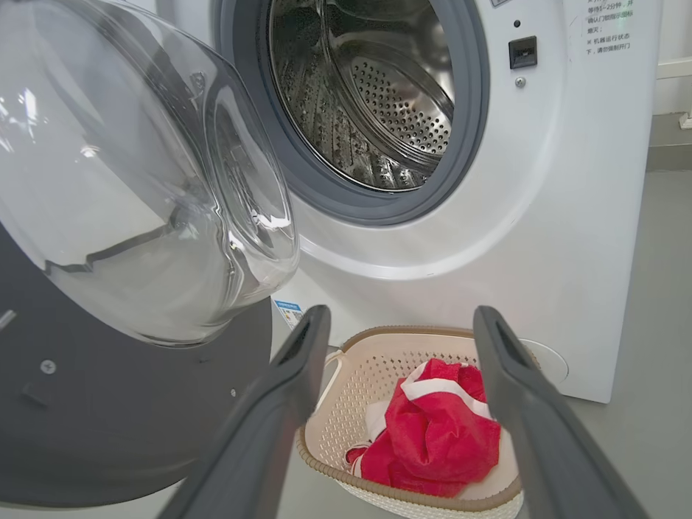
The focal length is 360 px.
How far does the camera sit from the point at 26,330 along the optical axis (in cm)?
17.0

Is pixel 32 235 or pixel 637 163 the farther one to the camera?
pixel 637 163

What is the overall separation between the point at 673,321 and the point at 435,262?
1.349ft

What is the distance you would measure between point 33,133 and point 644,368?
0.677 m

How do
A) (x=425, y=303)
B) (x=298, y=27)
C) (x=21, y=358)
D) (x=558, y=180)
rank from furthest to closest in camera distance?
(x=298, y=27), (x=425, y=303), (x=558, y=180), (x=21, y=358)

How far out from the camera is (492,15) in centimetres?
26.7

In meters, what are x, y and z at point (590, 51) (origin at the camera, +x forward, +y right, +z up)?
(0.234, 0.173, 0.149)

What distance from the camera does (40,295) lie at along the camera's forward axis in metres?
0.180

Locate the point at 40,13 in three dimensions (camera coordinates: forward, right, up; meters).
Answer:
(0.212, -0.171, 0.138)

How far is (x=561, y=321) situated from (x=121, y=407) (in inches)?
16.16

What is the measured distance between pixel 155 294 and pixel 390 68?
0.604 m

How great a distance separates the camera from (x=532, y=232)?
1.127 ft

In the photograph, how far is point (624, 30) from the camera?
21.7 centimetres

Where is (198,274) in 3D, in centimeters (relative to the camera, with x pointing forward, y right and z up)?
(26.0, -9.9, -1.0)

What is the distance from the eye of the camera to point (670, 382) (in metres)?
0.437

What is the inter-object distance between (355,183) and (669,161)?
81.9cm

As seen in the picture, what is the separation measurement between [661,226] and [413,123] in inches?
21.99

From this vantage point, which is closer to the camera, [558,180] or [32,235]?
[32,235]

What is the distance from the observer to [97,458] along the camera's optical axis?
188mm

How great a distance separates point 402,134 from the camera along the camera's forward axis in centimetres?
73.1

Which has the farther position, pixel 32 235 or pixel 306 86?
pixel 306 86

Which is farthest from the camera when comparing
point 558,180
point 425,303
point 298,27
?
point 298,27

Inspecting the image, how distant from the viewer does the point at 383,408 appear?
0.520 metres
